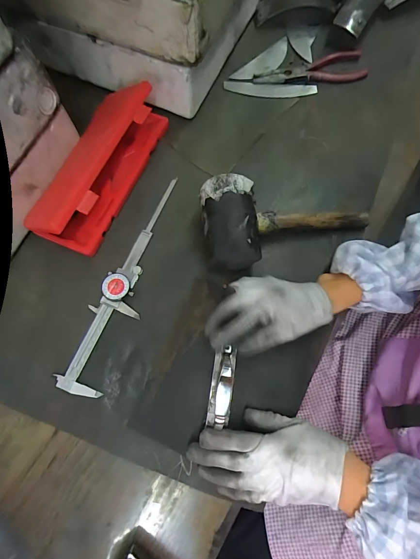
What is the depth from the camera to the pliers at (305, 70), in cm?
52.6
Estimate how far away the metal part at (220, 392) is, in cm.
35.0
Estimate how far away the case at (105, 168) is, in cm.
43.3
